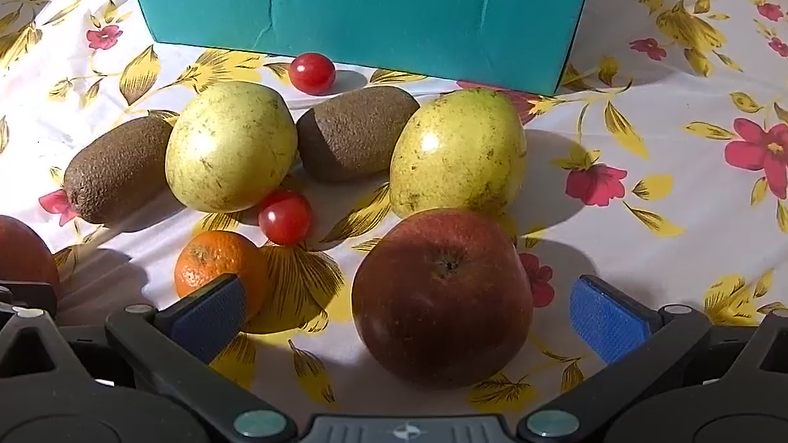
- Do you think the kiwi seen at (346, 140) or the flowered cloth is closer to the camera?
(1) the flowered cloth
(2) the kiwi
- (2)
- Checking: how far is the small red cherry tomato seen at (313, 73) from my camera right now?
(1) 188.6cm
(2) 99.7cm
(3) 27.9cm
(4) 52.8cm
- (3)
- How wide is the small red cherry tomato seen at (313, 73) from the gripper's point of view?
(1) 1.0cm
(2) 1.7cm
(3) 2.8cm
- (3)
